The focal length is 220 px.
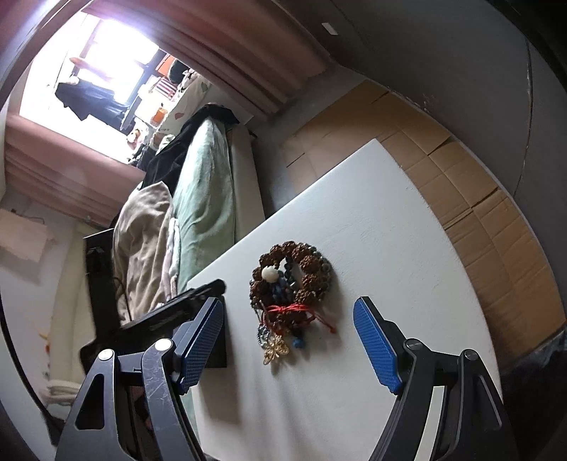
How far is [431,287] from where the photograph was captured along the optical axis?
144 millimetres

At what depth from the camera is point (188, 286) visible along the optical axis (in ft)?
1.409

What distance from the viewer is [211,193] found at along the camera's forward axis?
27.81 inches

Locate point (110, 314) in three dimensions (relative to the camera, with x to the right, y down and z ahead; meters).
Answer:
(-0.141, 0.056, 0.126)

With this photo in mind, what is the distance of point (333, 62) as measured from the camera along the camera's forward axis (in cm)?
110.7

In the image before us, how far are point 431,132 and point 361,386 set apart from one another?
0.838m

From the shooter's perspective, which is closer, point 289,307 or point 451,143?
point 289,307

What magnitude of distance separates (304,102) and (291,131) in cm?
27.5

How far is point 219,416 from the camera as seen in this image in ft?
0.816

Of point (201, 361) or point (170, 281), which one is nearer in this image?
point (201, 361)

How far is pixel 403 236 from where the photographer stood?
174 mm

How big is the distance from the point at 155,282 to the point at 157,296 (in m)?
0.057

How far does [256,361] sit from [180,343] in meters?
0.199

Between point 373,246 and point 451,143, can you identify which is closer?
point 373,246

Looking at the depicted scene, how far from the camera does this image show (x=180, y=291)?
1.546 feet

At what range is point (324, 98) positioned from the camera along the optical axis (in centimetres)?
109.7

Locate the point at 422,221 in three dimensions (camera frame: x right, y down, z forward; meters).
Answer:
(0.119, -0.020, 0.164)

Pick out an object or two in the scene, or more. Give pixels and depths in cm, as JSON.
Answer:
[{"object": "gold charm", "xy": [275, 349], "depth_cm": 22.7}]
